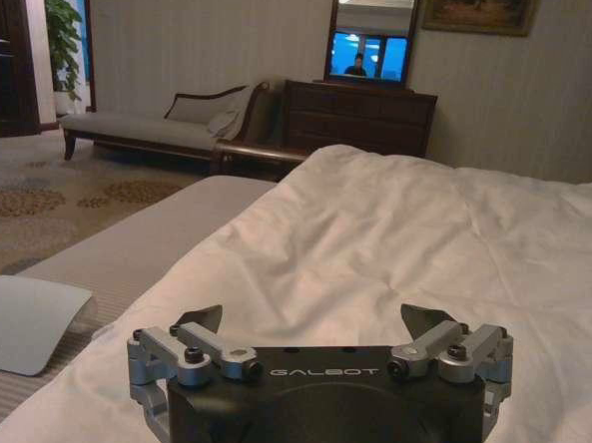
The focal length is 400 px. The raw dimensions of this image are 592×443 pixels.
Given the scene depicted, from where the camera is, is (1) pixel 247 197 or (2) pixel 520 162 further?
(2) pixel 520 162

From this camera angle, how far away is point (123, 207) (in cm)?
243.1

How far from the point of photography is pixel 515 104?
125.22 inches

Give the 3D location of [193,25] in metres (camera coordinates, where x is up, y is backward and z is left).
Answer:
(1.730, -3.461, 0.906)

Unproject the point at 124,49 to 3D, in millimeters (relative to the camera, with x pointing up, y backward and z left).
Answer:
(1596, -3627, 1591)

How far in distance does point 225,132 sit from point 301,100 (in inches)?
25.27

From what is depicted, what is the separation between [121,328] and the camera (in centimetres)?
36.4

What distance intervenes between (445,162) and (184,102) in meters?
2.393

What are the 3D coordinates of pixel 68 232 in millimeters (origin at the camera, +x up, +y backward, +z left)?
(-60, -2010, 1172)

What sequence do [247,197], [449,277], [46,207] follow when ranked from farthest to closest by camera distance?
[46,207] → [247,197] → [449,277]

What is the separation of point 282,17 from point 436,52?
1.306m

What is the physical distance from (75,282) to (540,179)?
11.699 feet

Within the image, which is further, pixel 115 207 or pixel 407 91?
pixel 407 91

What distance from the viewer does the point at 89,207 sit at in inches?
93.16

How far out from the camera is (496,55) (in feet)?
10.196

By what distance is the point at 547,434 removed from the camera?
1.155 ft

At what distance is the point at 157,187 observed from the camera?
2.866m

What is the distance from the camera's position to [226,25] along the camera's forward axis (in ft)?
11.198

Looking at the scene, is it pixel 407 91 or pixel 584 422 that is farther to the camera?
pixel 407 91

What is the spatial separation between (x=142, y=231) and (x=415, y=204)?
0.725 meters

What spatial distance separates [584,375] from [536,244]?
41.0 cm

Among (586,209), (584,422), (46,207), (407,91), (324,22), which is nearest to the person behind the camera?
(584,422)

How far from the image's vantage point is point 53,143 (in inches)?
149.96
